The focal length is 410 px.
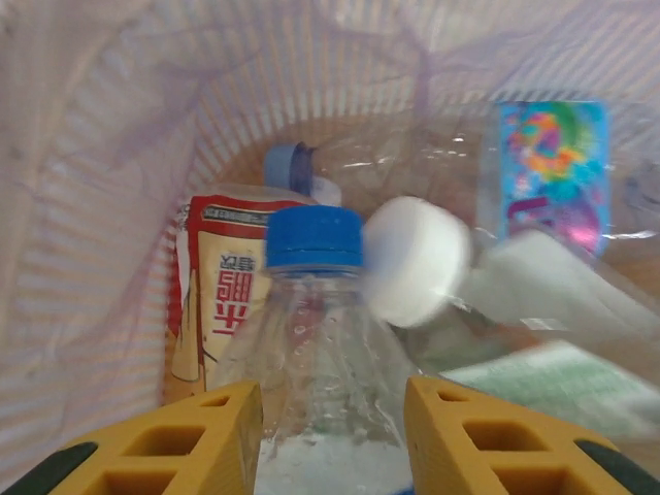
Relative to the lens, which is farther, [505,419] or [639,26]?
[639,26]

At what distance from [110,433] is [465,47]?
155mm

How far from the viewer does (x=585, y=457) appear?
58 millimetres

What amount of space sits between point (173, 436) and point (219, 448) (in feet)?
0.047

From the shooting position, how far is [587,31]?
0.458 feet

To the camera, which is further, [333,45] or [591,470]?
[333,45]

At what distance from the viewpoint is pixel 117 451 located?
0.203 feet

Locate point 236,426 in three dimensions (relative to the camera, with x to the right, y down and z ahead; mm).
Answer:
(-16, 32, 72)

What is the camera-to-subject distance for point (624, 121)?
0.171m

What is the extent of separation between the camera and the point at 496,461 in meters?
0.058

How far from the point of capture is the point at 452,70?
15.8 centimetres

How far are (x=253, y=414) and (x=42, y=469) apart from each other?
0.037 m

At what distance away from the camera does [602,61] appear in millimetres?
153

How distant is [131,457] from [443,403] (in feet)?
0.176

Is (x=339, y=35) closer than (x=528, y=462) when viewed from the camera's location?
No

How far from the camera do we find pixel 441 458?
2.56 inches

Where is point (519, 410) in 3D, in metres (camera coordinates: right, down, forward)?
(0.035, 0.029, 0.072)
